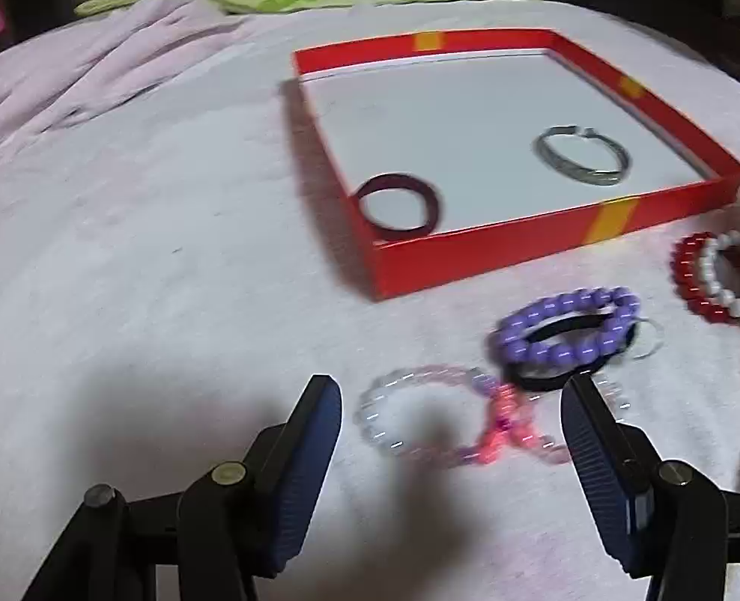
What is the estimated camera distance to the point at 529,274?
0.22 metres

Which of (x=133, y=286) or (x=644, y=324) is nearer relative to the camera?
(x=644, y=324)

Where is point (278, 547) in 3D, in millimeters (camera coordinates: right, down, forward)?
(-18, 44, 73)

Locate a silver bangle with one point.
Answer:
(583, 154)

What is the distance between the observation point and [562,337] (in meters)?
0.18

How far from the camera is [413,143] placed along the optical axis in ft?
0.93

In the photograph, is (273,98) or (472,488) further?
(273,98)

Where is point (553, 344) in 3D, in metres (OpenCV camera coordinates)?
(0.075, 0.019, 0.180)

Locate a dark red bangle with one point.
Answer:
(398, 204)

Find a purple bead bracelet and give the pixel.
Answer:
(568, 330)

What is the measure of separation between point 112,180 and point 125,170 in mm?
13

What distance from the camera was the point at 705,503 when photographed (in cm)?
5.8

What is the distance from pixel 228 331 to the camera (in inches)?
8.30

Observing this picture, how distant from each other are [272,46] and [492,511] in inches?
20.48

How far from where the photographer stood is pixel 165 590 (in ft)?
0.45

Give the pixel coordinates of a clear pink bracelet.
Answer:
(434, 416)

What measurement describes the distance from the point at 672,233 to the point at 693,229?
0.02 metres

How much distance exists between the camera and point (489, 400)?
179mm

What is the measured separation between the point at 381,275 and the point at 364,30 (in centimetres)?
43.1

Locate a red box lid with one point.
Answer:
(508,244)

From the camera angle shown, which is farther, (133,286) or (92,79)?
(92,79)

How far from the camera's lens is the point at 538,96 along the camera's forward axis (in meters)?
0.33
